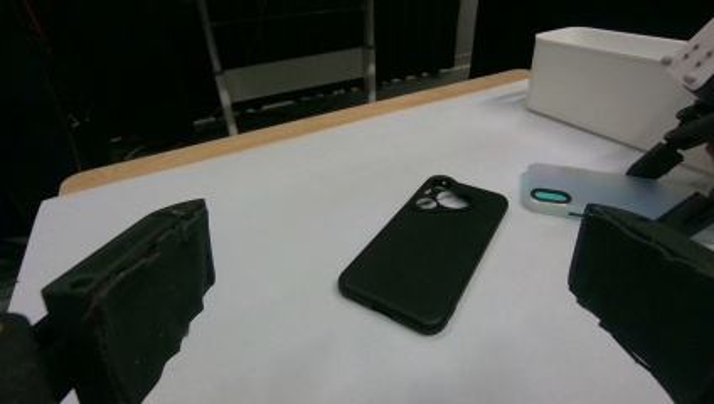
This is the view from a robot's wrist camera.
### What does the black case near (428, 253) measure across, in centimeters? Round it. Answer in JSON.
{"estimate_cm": 7}

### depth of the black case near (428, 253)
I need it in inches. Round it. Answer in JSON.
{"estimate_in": 10}

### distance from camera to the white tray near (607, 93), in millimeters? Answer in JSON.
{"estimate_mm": 401}

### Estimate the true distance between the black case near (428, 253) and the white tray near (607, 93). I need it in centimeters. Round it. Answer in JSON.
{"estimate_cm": 31}

